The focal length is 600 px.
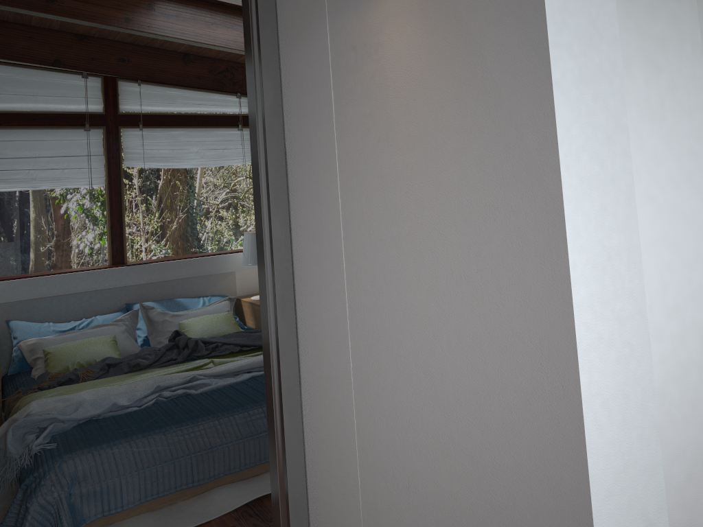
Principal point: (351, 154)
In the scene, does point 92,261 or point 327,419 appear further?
point 92,261

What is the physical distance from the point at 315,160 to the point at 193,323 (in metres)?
3.63

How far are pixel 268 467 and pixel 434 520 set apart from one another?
231 cm

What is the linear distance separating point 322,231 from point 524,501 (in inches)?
24.9

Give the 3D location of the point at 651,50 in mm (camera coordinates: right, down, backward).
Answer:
(944, -329, -1887)

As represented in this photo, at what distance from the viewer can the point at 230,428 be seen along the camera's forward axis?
9.83 ft

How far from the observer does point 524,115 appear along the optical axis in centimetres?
81

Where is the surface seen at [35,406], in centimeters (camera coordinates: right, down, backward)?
(-164, 131, -311)

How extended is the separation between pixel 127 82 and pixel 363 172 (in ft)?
15.1

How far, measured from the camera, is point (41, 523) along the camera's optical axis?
2.46 metres

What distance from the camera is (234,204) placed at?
5.72 meters

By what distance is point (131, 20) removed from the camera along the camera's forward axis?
4.01 meters

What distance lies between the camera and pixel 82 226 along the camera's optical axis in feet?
16.4

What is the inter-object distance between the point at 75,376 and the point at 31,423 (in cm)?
78

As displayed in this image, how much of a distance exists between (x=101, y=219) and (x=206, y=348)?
5.86ft

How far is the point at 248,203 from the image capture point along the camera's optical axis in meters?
5.79

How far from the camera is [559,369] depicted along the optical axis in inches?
30.5

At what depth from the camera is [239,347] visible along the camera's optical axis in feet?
13.1

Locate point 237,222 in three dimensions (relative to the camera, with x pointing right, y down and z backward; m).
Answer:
(-1.08, 0.65, -5.72)

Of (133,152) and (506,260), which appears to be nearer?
(506,260)

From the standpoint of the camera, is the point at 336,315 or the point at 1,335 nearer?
the point at 336,315

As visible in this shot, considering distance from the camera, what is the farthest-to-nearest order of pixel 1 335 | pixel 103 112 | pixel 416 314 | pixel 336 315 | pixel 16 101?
pixel 103 112, pixel 16 101, pixel 1 335, pixel 336 315, pixel 416 314

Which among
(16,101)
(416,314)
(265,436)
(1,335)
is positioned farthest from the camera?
(16,101)
